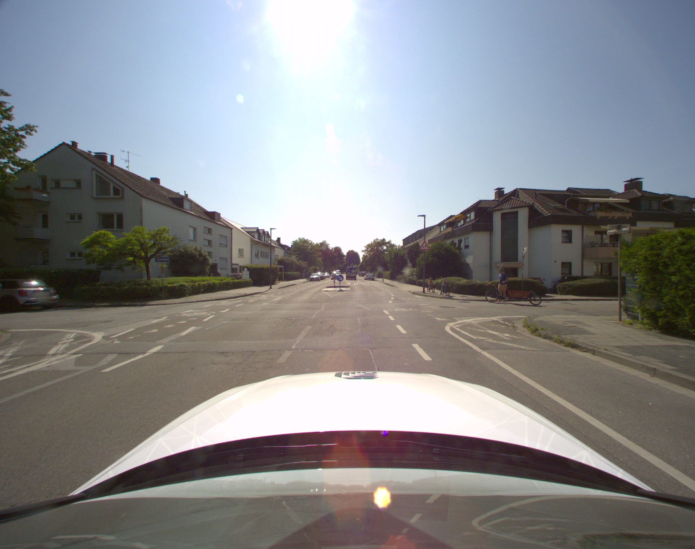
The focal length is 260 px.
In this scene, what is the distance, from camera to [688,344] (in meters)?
5.19

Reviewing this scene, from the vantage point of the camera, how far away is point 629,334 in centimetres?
591

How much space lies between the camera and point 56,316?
10.3 m

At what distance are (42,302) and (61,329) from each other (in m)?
7.60

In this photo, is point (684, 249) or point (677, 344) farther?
point (684, 249)

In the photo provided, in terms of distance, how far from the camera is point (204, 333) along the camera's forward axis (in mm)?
6687

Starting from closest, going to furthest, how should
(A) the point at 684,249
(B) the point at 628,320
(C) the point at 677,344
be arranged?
(C) the point at 677,344 → (A) the point at 684,249 → (B) the point at 628,320

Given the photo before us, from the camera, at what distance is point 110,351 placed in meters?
5.18

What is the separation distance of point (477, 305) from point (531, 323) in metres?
5.32

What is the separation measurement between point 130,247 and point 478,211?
101ft

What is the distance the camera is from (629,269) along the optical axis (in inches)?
278

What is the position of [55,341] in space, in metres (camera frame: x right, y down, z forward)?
(-7.13, 1.62, 6.25)

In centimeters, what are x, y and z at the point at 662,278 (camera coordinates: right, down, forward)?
(735, 13, 616)

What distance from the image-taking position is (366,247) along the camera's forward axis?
69800mm

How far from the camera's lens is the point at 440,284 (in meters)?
21.3

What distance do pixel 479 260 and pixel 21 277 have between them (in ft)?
111

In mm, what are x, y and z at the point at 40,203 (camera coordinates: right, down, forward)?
(-23746, -5245, 19784)

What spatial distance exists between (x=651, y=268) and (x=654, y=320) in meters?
1.27

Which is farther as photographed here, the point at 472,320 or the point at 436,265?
the point at 436,265

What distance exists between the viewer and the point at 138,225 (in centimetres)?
2053

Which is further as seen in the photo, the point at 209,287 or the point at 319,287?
the point at 319,287

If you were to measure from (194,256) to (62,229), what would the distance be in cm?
914

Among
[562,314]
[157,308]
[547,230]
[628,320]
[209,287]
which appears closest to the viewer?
[628,320]
